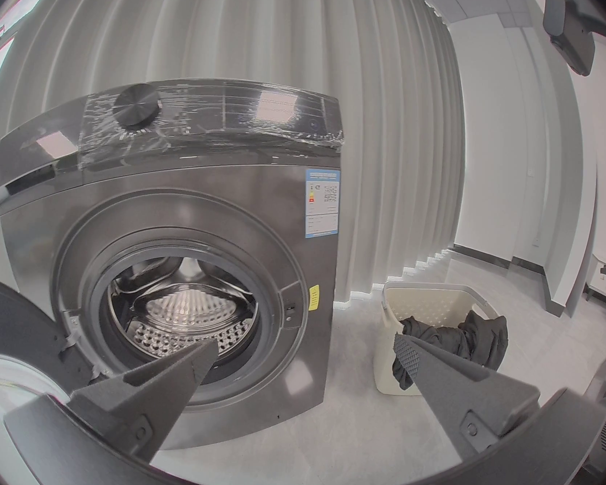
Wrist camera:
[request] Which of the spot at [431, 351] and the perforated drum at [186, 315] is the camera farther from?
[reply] perforated drum at [186, 315]
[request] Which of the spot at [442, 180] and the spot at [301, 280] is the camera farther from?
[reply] spot at [442, 180]
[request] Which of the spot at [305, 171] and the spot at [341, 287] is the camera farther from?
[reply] spot at [341, 287]
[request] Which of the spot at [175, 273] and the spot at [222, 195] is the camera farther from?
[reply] spot at [175, 273]
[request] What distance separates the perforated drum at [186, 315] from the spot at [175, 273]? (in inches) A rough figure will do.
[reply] 5
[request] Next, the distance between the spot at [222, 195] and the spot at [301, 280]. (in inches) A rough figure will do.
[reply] 7
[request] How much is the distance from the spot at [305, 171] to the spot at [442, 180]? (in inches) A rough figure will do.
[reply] 69
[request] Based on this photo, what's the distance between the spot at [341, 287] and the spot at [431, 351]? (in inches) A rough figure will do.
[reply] 40
